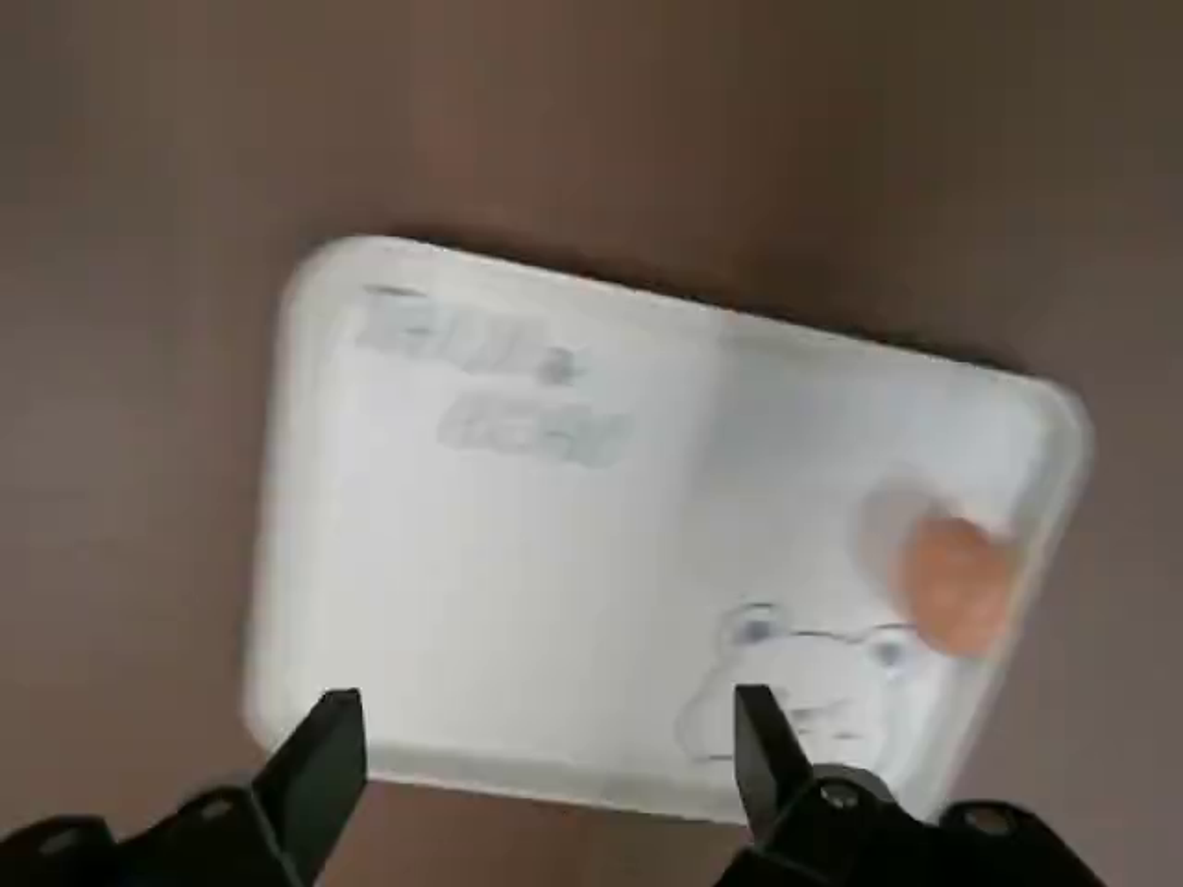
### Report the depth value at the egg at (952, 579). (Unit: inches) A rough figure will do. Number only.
11

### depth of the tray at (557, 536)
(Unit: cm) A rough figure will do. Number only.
29

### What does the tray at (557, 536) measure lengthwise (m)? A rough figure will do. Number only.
0.33

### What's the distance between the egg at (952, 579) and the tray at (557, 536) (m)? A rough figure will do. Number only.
0.16

